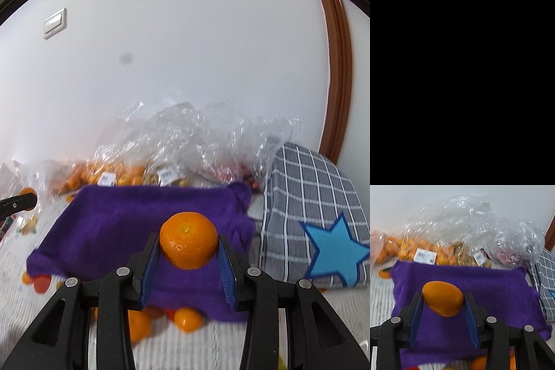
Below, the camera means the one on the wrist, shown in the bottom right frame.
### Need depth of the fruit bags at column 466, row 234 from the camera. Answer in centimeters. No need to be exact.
About 39 cm.

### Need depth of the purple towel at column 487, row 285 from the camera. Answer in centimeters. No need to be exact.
About 33 cm.

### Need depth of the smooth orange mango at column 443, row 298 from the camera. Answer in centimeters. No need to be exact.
About 11 cm.

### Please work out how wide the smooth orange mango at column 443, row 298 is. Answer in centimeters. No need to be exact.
The smooth orange mango at column 443, row 298: about 4 cm.

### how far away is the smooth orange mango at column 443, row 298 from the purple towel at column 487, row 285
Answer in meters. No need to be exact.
Straight line: 0.25 m.

